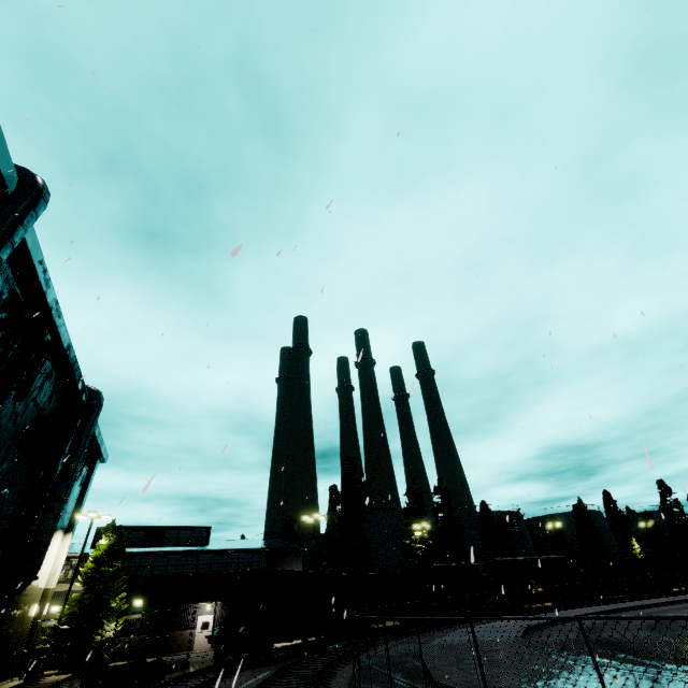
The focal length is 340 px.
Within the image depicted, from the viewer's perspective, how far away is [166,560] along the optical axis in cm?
3284

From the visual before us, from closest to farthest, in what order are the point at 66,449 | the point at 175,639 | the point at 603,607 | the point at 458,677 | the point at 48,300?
the point at 458,677
the point at 48,300
the point at 66,449
the point at 175,639
the point at 603,607

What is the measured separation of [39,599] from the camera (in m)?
25.7

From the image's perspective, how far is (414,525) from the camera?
44375mm

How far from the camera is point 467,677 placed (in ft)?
38.0

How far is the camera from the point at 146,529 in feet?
118

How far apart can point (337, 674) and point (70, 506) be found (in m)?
26.6

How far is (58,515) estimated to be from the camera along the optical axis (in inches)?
811

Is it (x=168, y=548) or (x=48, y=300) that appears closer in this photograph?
(x=48, y=300)

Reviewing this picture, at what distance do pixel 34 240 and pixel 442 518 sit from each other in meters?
52.7

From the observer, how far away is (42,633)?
89.6ft

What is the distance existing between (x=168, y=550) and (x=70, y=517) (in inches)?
355

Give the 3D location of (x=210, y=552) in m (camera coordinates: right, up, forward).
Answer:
(-13.39, -20.81, 34.41)

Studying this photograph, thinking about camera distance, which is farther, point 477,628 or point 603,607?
point 603,607

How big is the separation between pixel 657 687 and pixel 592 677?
6.28 ft

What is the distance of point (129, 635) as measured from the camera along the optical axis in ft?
95.0

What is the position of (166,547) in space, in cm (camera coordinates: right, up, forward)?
(-1841, -2108, 3559)

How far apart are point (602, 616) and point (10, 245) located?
1696 cm

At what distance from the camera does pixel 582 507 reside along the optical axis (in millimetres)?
62719

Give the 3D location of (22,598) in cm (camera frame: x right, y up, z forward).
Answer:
(-2116, -1671, 2261)

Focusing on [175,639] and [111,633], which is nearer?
[111,633]

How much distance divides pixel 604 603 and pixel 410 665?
124 ft

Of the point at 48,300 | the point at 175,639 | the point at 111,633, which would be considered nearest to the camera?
the point at 48,300
